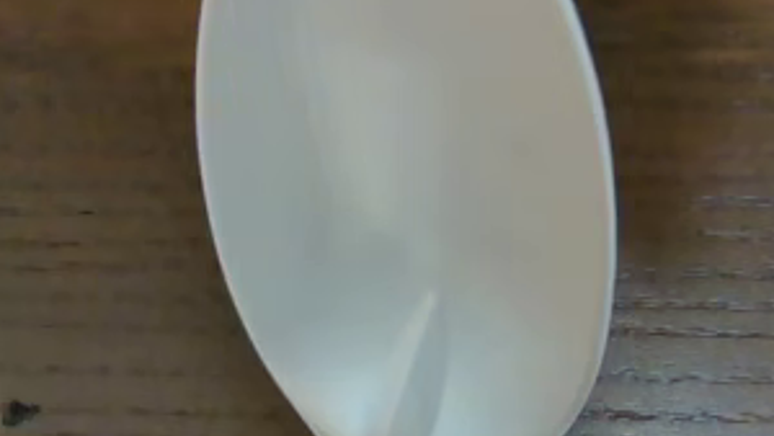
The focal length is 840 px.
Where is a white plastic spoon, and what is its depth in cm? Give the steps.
Location: (406, 145)
Edges: (224, 276), (611, 198)
Size in the image = √((611 − 224)² + (276 − 198)²) = 395 px
Real size ≈ 3.8 cm
Distance from the camera = focal length × real size / size in the image = 840 × 3.8 / 395 = 8.1 cm
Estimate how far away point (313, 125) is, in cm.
7.9
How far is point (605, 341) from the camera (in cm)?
8.5
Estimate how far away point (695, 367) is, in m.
0.087
